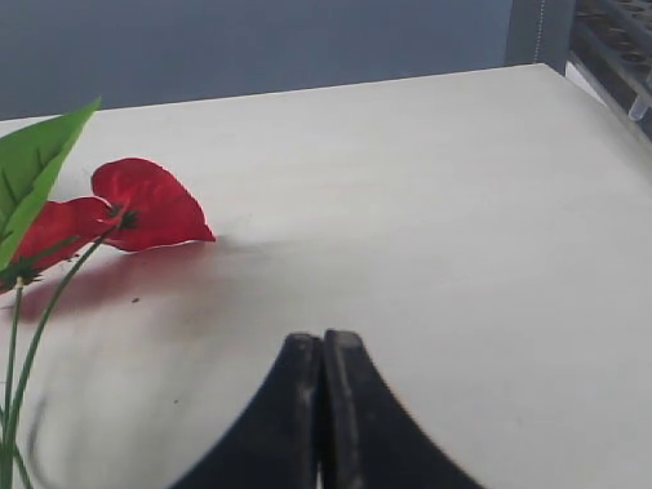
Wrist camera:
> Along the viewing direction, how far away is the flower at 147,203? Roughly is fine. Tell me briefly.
I'd estimate 402mm.
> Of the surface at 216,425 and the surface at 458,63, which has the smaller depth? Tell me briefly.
That's the surface at 216,425.
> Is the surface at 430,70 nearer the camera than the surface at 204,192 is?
Nope
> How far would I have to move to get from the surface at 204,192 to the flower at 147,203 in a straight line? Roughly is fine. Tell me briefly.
Around 133mm.
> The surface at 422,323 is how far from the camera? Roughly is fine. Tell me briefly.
Maybe 391mm.
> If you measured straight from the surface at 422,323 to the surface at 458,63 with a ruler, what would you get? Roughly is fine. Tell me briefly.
It's about 773mm.
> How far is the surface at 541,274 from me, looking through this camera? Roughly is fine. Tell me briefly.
Looks like 423mm.
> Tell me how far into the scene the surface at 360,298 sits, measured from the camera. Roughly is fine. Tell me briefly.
It's roughly 413mm from the lens.
